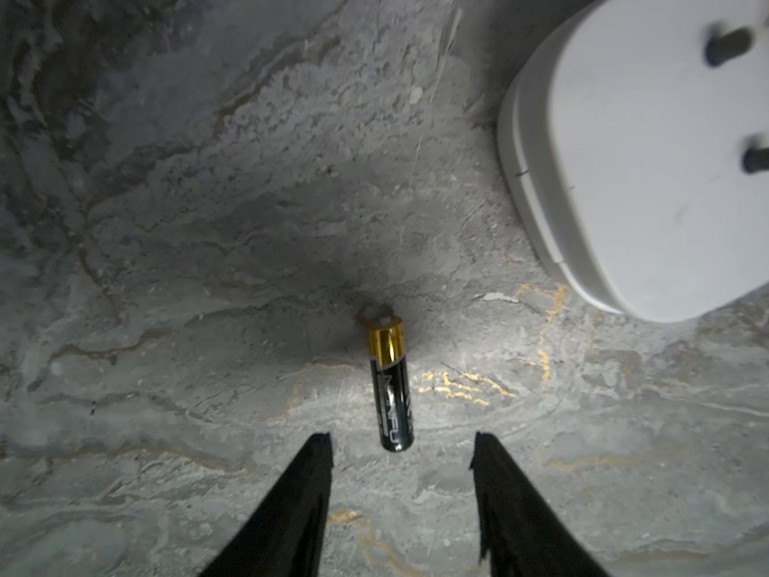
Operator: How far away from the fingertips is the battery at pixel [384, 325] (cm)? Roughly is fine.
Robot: 4 cm.
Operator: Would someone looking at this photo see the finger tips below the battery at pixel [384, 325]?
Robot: Yes.
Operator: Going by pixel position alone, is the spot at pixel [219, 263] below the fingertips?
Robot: No.
